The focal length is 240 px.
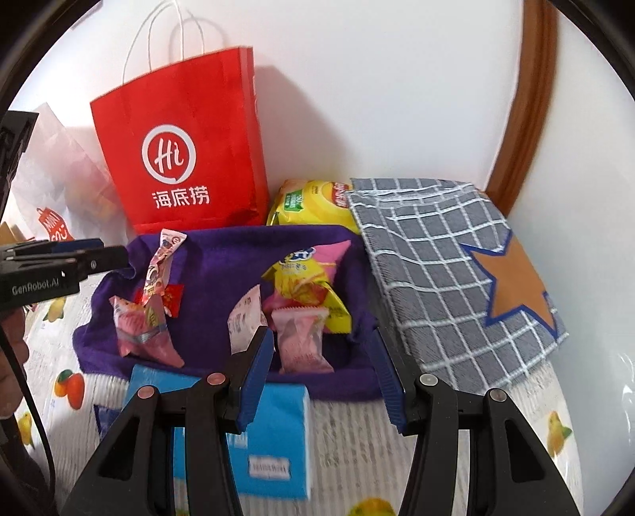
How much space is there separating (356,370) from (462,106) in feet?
1.444

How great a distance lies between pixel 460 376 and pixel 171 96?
408 millimetres

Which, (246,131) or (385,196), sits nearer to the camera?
(246,131)

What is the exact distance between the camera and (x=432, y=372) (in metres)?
0.178

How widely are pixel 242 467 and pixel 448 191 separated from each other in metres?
0.427

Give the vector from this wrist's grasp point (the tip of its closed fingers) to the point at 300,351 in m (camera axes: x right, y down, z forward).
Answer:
(-0.020, 0.034, 0.077)

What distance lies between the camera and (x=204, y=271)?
30.2 centimetres

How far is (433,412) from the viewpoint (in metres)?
0.058

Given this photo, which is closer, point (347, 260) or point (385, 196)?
point (347, 260)

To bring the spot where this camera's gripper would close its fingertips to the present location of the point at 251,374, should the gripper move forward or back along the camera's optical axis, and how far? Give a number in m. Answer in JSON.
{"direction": "back", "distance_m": 0.049}

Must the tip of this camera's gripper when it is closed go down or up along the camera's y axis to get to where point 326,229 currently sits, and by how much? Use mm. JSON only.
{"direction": "up", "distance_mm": 91}

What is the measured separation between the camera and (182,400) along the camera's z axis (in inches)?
2.61

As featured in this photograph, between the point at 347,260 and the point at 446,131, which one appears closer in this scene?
the point at 347,260

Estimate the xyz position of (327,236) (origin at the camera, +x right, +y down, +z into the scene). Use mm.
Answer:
(7, -45, 321)

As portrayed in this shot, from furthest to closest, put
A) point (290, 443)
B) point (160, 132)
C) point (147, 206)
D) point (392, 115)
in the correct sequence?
point (392, 115) → point (147, 206) → point (160, 132) → point (290, 443)

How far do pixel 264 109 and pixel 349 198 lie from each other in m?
0.190

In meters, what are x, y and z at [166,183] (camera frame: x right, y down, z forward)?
(-0.210, -0.117, 0.264)

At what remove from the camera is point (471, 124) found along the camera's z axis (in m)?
0.325

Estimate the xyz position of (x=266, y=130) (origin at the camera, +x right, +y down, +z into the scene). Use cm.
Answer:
(-8.7, -21.8, 32.9)

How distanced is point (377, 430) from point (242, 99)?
34.5 centimetres

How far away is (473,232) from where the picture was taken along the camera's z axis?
31.6 centimetres

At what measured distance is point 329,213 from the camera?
1.125 ft

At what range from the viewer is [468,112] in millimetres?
307

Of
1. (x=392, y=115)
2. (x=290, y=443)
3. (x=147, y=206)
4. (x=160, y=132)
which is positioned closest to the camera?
(x=290, y=443)

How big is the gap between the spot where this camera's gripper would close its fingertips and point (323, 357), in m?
0.092

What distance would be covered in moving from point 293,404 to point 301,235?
0.733 ft

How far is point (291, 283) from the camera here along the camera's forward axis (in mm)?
220
